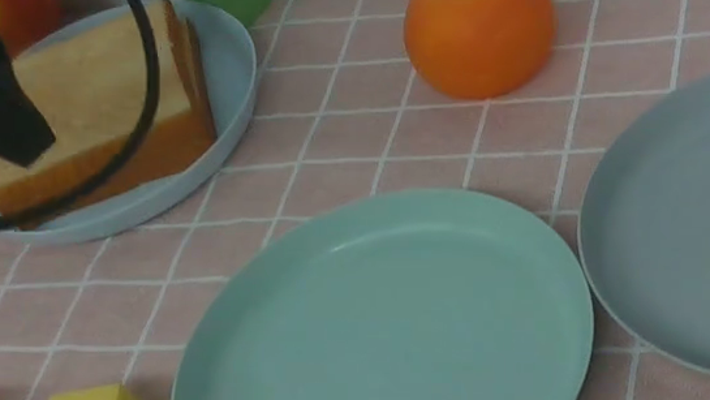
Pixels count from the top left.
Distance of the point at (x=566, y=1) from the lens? 25.8 in
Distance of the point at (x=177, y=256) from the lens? 24.2 in
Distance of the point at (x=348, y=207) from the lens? 22.4 in
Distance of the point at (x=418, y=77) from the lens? 25.6 in
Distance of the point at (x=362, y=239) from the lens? 22.5 in
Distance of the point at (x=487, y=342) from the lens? 19.8 in
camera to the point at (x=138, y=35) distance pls 27.1 in
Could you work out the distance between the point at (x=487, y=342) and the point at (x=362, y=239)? 3.8 in
